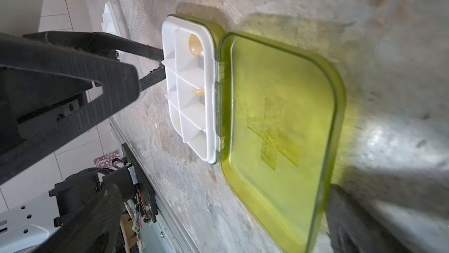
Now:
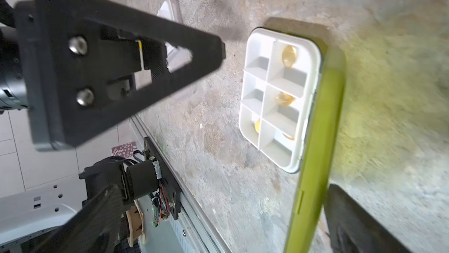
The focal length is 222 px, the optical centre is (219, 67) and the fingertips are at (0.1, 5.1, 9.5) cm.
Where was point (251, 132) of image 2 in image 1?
[179, 127]
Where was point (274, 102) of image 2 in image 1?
[191, 93]
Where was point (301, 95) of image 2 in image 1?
[204, 86]
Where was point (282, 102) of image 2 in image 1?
[199, 92]
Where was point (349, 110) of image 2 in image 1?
[244, 90]
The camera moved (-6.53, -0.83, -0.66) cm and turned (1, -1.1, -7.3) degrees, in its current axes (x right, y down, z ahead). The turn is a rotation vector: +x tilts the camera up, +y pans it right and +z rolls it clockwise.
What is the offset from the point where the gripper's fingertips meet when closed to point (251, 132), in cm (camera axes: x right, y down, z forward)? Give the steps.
Same point in image 1: (179, 127)
Lens distortion: small
Without the rotation = (179, 127) rotated by (-1, 1.1, 7.3) degrees = (176, 126)
Parallax in x = 176 - 251 = -75 px
Pixels from centre = 176 - 219 = -43 px
Depth = (focal length · move right - pixels from centre · move ahead) / parallax = (222 · (-6.53) - (-43) · (-0.66)) / (-75) = (-1449.66 - 28.38) / (-75) = -1478.04 / (-75) = 19.7 cm
Right of the camera ≈ 2.9 cm
Down from the camera ≈ 5.3 cm
Offset = (right, down, depth) - fingertips = (2.9, 5.3, 19.7) - (0.1, 5.1, 9.5) = (2.8, 0.2, 10.2) cm
Would closing now pinch that exact spot? no
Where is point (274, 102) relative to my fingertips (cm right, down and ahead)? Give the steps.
Same point in image 1: (191, 93)
Lens distortion: small
Without the rotation = (191, 93) rotated by (-1, 1.1, 7.3) degrees = (192, 93)
Parallax in x = 192 - 274 = -82 px
Pixels from centre = 192 - 219 = -27 px
Depth = (focal length · move right - pixels from centre · move ahead) / parallax = (222 · (-6.53) - (-27) · (-0.66)) / (-82) = (-1449.66 - 17.82) / (-82) = -1467.48 / (-82) = 17.9 cm
Right of the camera ≈ 4.4 cm
Down from the camera ≈ 2.6 cm
Offset = (right, down, depth) - fingertips = (4.4, 2.6, 17.9) - (0.1, 5.1, 9.5) = (4.3, -2.5, 8.4) cm
Would closing now pinch that exact spot? no
